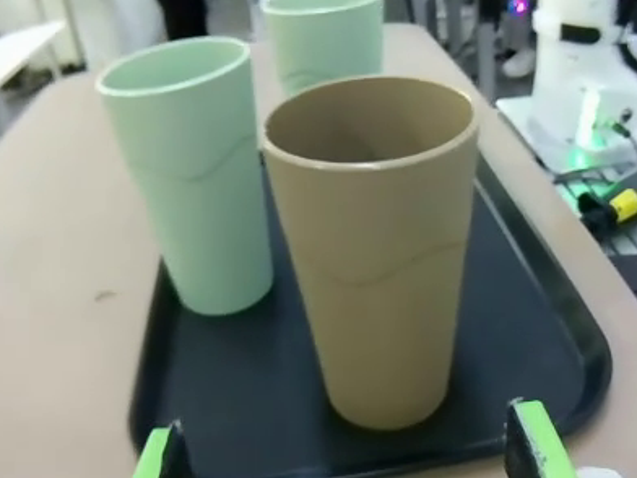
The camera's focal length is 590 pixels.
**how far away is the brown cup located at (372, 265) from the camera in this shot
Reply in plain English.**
I'd say 219 mm.

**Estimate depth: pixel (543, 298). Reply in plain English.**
Its depth is about 354 mm.

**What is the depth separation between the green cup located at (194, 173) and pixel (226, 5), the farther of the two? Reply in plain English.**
Roughly 3107 mm farther from the camera.

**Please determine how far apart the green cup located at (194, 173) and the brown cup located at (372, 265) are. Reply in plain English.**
Straight line: 134 mm.

